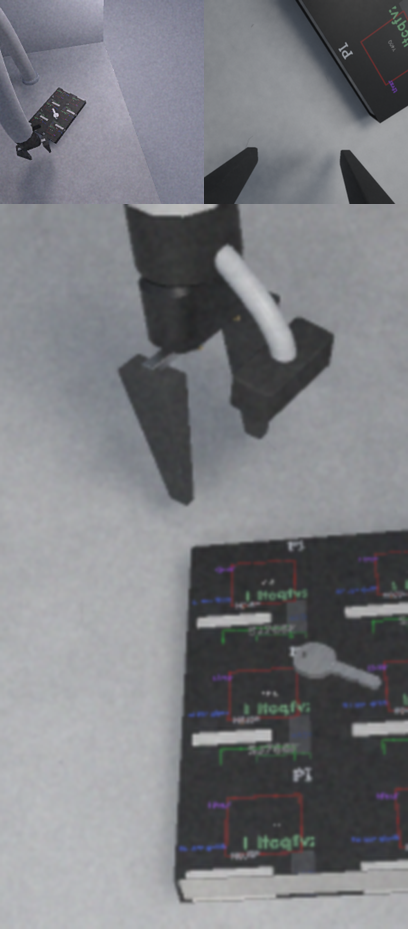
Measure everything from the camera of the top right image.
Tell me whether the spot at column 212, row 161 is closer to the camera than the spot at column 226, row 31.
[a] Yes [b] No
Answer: [b]
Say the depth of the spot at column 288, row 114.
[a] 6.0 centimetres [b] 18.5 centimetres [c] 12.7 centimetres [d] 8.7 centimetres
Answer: [c]
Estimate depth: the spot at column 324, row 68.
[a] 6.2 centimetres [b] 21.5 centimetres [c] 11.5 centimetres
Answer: [c]
